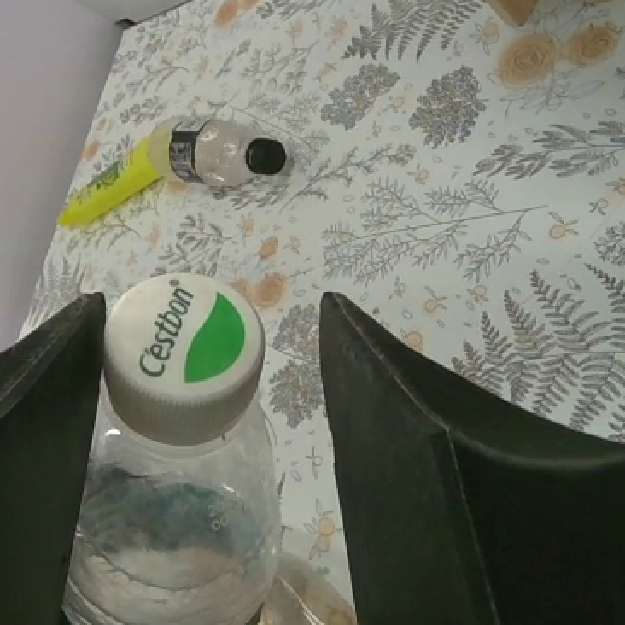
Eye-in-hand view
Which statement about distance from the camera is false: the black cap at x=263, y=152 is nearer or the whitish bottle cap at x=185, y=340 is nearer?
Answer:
the black cap is nearer
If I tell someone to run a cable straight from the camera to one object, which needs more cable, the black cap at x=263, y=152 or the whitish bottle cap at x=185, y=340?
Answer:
the black cap
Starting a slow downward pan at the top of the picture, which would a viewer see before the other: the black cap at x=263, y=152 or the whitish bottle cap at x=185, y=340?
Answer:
the black cap
